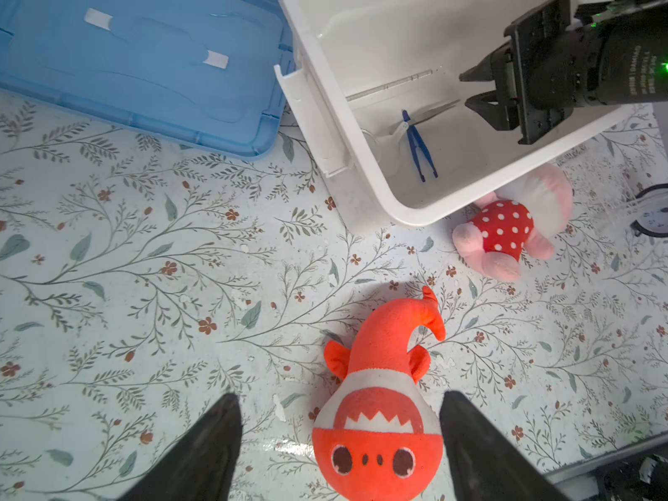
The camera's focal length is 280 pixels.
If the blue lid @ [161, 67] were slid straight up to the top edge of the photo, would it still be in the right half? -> no
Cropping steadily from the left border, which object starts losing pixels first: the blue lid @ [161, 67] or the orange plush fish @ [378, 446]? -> the blue lid
